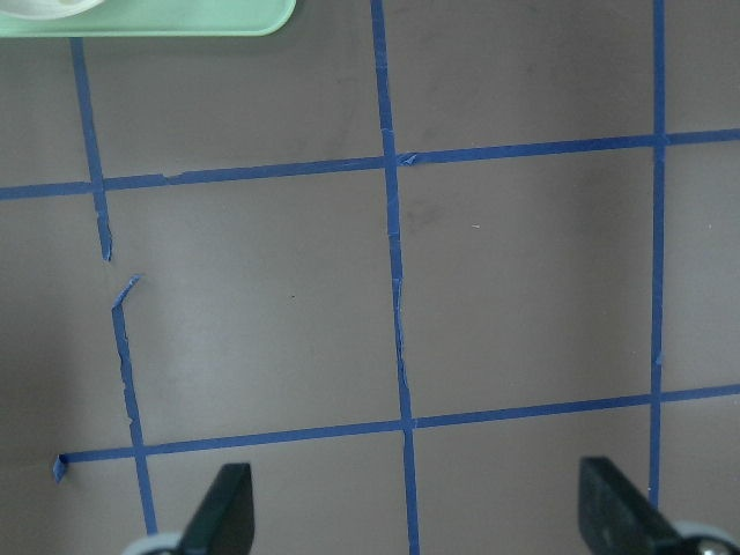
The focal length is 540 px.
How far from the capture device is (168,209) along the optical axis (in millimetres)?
450

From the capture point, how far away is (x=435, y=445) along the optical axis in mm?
504

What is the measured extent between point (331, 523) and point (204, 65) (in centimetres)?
42.4

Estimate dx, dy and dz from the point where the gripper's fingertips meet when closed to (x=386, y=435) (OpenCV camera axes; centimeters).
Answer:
(0.2, 8.7, 33.9)

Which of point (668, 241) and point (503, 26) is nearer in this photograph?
point (503, 26)

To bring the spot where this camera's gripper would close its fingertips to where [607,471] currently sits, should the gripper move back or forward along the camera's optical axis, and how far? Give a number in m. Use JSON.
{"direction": "back", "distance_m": 0.027}

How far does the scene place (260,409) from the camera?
0.486 meters

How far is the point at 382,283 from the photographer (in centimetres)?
47.4

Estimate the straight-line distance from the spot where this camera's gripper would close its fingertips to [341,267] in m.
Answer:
0.318

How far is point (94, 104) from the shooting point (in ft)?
1.418

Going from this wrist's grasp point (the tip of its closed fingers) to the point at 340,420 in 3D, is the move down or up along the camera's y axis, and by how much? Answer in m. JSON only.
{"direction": "down", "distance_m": 0.072}

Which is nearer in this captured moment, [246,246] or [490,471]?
[246,246]

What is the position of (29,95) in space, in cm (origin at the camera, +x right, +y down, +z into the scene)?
(-27.4, -14.7, 42.7)

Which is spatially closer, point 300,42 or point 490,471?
point 300,42

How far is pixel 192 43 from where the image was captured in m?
0.429

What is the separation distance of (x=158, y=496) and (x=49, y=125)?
337 mm

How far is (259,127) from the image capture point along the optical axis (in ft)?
1.457

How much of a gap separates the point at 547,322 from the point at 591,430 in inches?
4.68

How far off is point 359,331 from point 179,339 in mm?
157

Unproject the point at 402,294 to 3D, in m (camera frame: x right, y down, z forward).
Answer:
(0.028, 0.013, 0.477)

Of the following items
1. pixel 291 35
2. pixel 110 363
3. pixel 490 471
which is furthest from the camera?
pixel 490 471

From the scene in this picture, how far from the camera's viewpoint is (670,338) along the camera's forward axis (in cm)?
50.2

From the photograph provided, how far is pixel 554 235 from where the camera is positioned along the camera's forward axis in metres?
0.477

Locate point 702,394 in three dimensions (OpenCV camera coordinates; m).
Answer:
(0.318, 0.111, 0.515)

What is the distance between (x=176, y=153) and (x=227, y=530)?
38.2cm

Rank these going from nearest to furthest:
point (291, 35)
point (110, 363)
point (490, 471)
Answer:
1. point (291, 35)
2. point (110, 363)
3. point (490, 471)

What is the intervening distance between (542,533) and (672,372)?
20.1 cm
